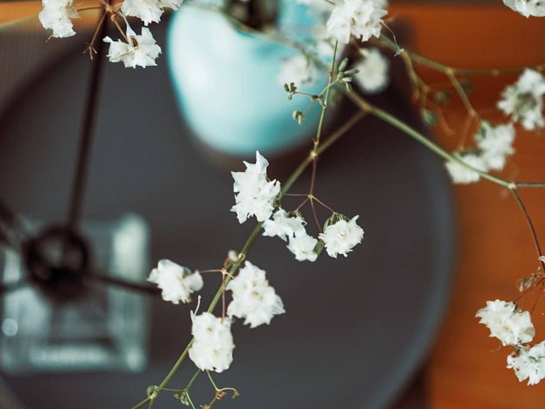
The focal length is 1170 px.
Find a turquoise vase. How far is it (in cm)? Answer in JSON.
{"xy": [234, 86], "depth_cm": 55.8}
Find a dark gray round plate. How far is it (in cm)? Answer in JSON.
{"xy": [196, 230], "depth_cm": 67.5}
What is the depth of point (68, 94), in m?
0.700
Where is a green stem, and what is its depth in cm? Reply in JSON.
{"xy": [421, 137], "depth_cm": 42.0}
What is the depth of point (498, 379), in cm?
68.1
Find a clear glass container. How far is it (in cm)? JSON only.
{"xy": [75, 299], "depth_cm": 61.9}
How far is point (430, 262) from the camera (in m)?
0.669
